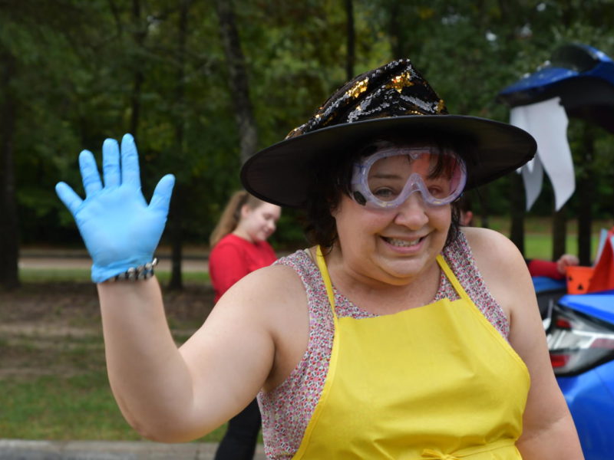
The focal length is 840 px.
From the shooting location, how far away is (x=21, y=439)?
17.9 feet

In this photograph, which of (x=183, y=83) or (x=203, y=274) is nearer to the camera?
(x=183, y=83)

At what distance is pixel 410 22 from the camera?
14754 mm

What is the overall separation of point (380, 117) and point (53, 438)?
14.9ft

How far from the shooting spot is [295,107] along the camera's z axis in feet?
50.5

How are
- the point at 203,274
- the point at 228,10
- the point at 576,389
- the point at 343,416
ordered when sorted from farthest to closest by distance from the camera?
the point at 203,274 > the point at 228,10 > the point at 576,389 > the point at 343,416

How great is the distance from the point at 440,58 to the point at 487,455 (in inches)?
445

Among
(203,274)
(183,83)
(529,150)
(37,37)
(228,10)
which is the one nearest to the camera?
(529,150)

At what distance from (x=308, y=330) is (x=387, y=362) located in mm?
173

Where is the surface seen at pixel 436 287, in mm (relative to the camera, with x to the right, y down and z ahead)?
(295, 130, 1905)

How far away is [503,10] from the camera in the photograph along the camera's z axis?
13.3 m

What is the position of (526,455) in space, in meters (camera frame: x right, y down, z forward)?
(0.53, 0.54, 2.01)

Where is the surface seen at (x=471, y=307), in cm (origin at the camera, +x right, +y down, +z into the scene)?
(36, 17, 185)

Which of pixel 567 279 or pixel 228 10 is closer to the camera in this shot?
pixel 567 279

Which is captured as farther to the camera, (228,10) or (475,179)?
(228,10)

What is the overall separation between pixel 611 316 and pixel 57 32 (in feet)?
24.1

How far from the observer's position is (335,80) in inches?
612

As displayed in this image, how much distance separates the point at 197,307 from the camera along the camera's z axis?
1395 centimetres

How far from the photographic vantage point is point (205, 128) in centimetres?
1535

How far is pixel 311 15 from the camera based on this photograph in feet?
47.5

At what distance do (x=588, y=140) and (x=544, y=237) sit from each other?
29.0 metres

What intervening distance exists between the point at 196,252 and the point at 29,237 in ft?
25.5

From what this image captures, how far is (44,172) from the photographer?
31.7m
